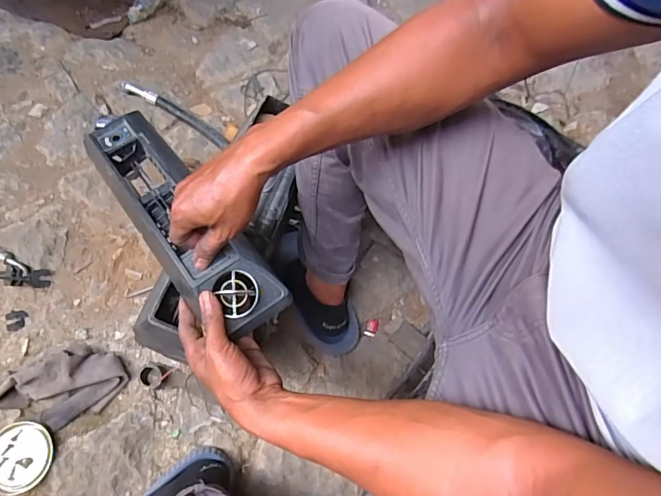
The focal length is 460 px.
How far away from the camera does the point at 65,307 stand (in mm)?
796

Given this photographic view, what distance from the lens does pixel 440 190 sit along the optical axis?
50.7 centimetres

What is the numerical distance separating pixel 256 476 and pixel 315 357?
0.22m

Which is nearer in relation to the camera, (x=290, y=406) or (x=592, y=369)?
(x=592, y=369)

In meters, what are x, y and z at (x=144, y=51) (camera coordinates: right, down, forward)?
(-0.485, -0.508, 1.144)

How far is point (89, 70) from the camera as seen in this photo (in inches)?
42.27

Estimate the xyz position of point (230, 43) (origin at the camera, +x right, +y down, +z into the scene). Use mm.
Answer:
(-271, -535, 1201)

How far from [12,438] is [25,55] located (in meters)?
0.92

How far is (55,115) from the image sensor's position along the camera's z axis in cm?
99.4

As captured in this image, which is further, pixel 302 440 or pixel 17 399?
pixel 17 399

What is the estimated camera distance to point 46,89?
3.361ft

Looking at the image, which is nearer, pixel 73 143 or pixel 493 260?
pixel 493 260

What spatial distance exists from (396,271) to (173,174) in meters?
0.51

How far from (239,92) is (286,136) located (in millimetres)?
783

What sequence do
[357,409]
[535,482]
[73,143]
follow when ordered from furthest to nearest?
1. [73,143]
2. [357,409]
3. [535,482]

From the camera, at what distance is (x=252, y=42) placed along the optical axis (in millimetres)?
1208

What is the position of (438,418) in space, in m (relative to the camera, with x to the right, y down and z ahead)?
(0.077, 0.128, 0.364)

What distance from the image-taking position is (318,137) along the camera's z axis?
0.42 m

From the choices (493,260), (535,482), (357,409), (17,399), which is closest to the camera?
(535,482)

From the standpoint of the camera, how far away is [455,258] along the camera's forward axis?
49.3 centimetres

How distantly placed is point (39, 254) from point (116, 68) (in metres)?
0.54

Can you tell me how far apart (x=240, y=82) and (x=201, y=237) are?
780 mm

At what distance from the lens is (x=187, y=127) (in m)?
1.04
